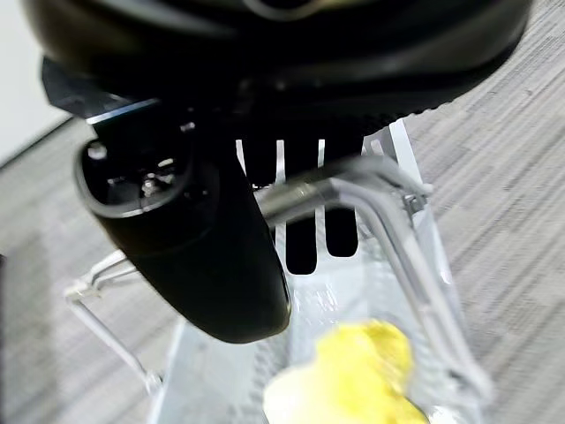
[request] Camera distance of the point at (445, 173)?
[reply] 70.9 centimeters.
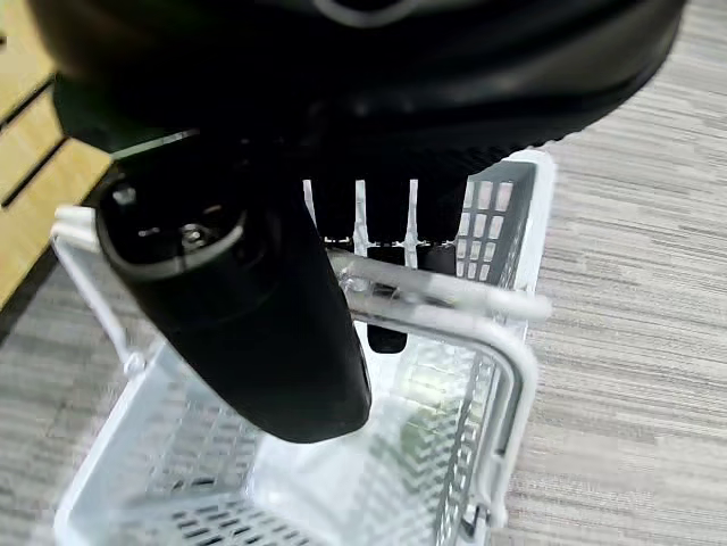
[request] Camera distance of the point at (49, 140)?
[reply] 61.0 centimeters.
